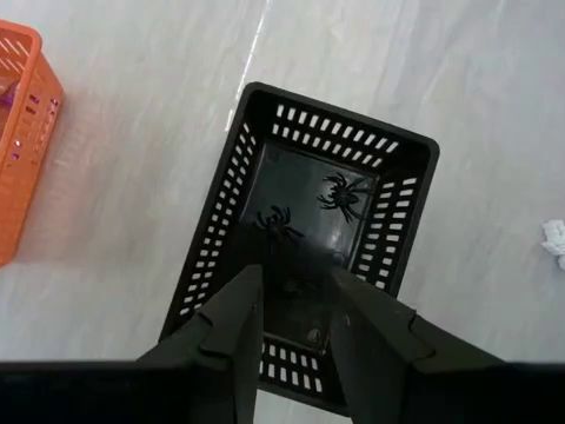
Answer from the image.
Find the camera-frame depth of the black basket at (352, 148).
Estimated at 24.1 centimeters.
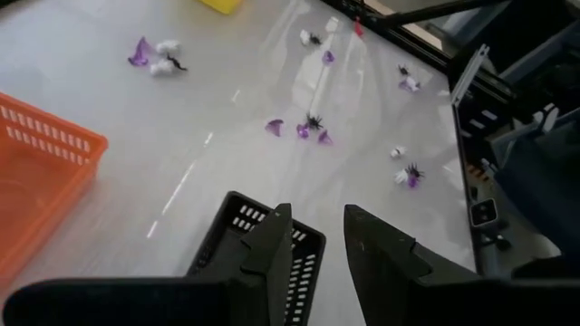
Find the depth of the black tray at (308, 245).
Estimated at 31.5 centimeters.
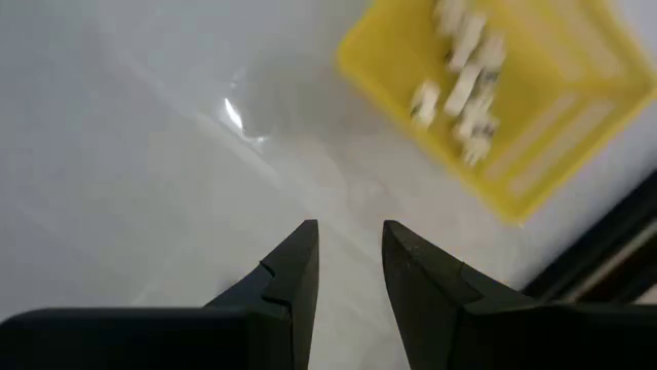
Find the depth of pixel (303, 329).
Estimated at 7.1 centimeters.
